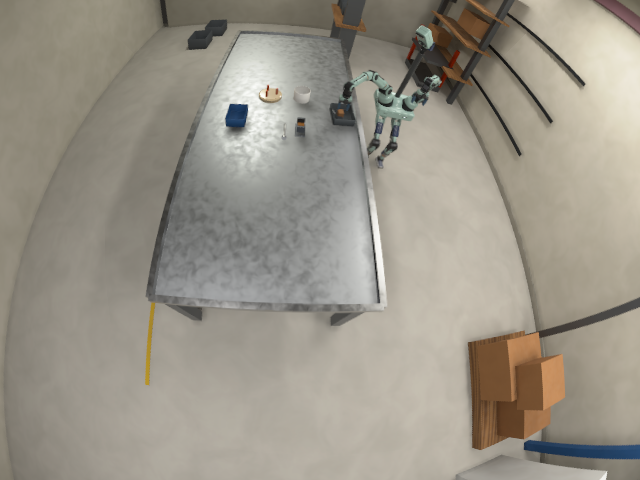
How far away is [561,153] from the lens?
88.86 inches

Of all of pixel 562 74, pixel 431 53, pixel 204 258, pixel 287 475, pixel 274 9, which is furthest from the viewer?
pixel 274 9

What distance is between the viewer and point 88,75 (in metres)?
2.524

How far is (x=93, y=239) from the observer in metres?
2.138

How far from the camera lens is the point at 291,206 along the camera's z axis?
1682 mm

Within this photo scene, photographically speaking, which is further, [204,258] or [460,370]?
[460,370]

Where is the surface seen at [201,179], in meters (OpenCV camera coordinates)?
(-0.779, -0.398, 1.658)

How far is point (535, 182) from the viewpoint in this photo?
2.731 meters

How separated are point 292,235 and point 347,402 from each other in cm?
147.5

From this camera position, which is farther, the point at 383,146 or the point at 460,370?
the point at 383,146

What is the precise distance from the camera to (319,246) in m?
1.600

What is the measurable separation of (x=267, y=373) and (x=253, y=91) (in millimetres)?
2384

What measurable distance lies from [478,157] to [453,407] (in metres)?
3.484

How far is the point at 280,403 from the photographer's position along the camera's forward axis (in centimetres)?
190.2

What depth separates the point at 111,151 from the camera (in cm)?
259.9

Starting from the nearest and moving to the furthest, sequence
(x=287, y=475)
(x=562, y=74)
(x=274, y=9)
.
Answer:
1. (x=287, y=475)
2. (x=562, y=74)
3. (x=274, y=9)

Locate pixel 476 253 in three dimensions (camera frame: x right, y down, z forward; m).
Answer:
(1.826, 0.157, 2.839)

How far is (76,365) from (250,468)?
1.809 meters

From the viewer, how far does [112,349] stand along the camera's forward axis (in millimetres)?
1782

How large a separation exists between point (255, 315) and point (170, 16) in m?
6.356

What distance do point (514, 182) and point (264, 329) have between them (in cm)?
367.6

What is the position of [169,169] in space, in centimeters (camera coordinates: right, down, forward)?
(-164.7, -77.2, 262.2)

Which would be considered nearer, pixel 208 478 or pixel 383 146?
pixel 208 478
